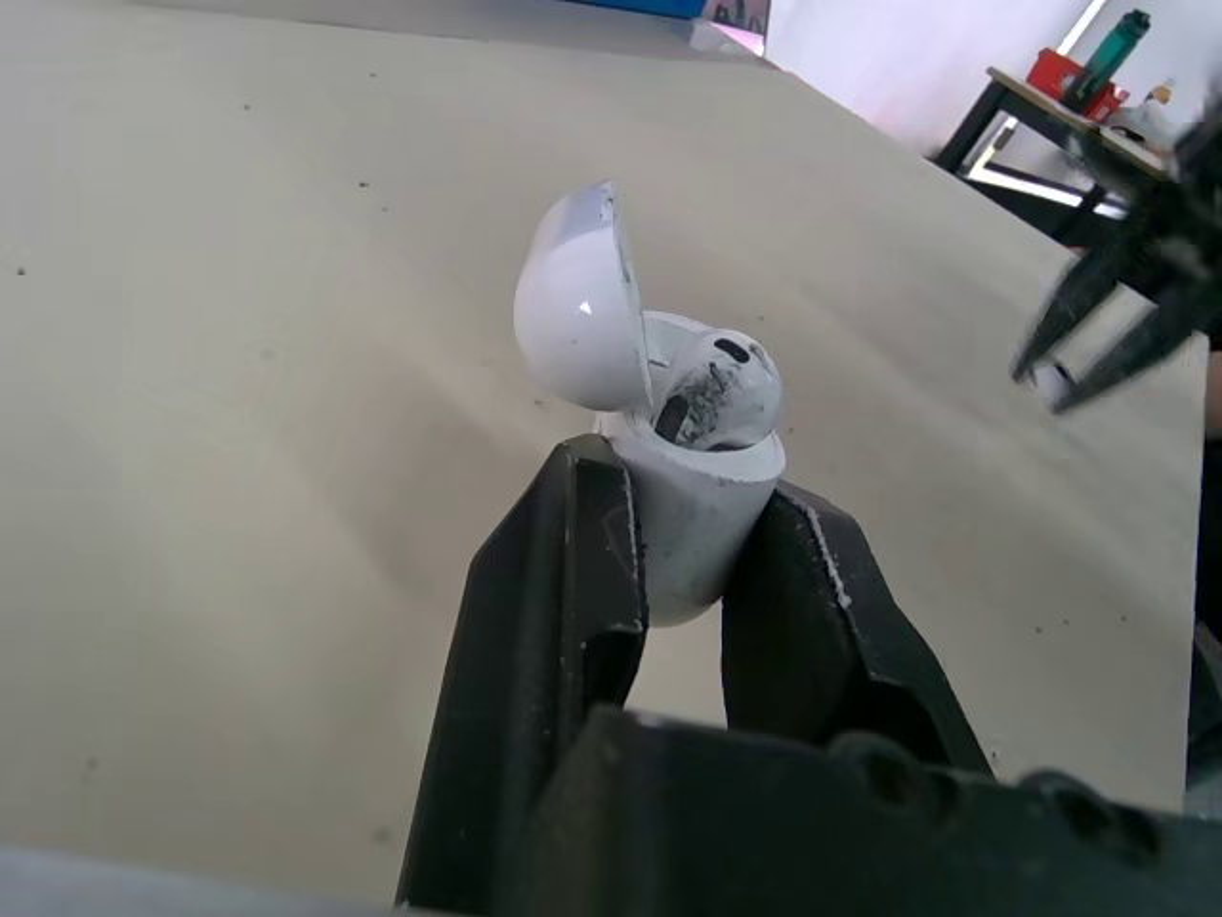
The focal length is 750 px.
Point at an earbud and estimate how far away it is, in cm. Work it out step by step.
Pixel: (718, 400)
Endpoints: (713, 449), (725, 332)
Apparent size = √((725 - 713)² + (449 - 332)²) = 118 px
Real size ≈ 1.3 cm
Distance = focal length · real size / apparent size = 750 · 1.3 / 118 = 8.3 cm
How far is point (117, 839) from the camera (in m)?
0.090
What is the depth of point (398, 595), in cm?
12.7
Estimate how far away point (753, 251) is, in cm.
30.1
